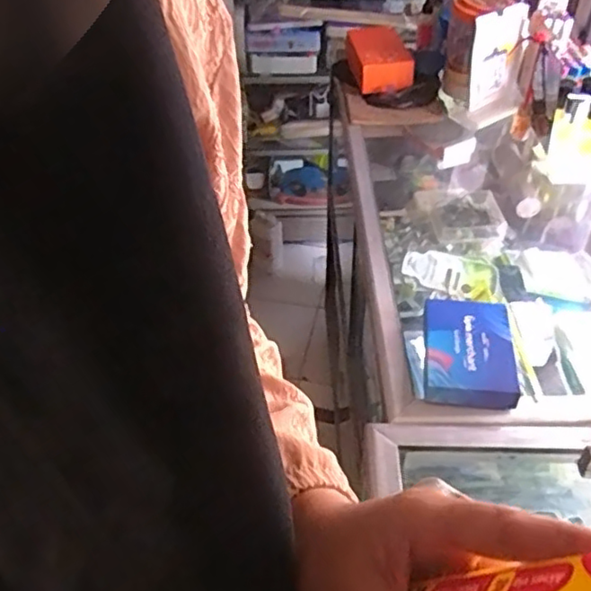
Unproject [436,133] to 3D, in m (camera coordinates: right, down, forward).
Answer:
(0.265, -0.306, 1.172)

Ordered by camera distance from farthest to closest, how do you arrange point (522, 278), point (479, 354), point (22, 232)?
point (522, 278) > point (479, 354) > point (22, 232)

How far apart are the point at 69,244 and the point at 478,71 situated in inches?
39.51

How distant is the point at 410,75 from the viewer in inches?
43.38

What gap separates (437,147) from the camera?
115.3 cm

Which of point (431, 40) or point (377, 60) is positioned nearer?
point (377, 60)

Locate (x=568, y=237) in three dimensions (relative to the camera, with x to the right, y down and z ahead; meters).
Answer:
(0.577, -0.122, 1.311)

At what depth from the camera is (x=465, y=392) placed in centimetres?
60.8

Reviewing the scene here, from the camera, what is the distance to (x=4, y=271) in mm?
158

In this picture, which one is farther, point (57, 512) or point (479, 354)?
point (479, 354)

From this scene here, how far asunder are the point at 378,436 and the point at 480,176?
970mm

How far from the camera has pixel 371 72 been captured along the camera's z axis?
1101mm

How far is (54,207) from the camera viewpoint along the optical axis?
0.155 meters

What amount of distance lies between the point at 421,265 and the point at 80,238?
0.885 m

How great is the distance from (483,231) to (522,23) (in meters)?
0.370

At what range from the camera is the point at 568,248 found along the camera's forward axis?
1.304m

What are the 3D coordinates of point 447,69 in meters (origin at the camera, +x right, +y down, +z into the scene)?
(0.280, -0.415, 1.140)

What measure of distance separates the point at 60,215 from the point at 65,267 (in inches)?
0.59

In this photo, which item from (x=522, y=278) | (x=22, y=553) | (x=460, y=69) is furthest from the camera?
(x=522, y=278)

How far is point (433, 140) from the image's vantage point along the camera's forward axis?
1.166 m

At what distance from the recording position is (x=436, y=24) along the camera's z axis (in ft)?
3.996

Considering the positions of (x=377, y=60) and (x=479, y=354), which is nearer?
(x=479, y=354)

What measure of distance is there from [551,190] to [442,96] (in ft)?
1.049
